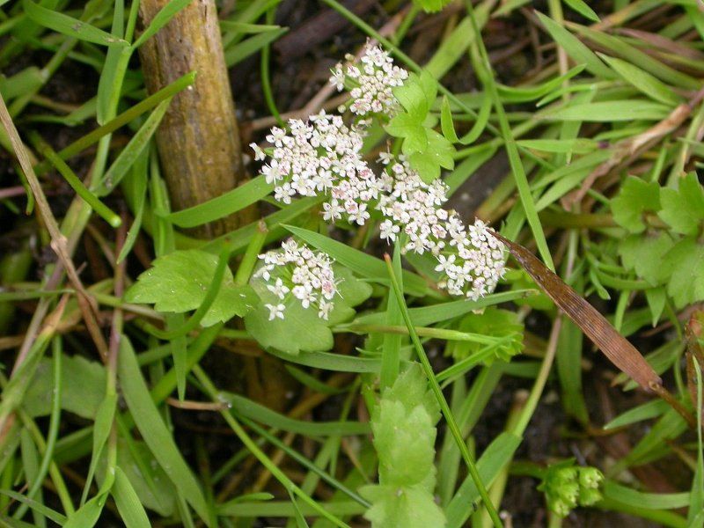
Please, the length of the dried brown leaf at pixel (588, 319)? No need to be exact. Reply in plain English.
My estimate is 35 mm.
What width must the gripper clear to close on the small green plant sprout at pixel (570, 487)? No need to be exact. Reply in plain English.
It measures about 8 mm.
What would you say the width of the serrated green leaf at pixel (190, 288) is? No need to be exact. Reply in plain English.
roughly 9 mm
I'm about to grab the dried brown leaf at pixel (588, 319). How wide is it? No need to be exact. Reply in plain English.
The dried brown leaf at pixel (588, 319): about 4 mm.
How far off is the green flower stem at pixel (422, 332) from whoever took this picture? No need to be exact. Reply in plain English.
It's roughly 163 mm from the lens.
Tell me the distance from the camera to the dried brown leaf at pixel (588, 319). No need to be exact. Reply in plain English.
That's 163 mm.
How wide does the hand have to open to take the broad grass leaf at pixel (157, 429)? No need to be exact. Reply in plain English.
I'd say 4 mm.
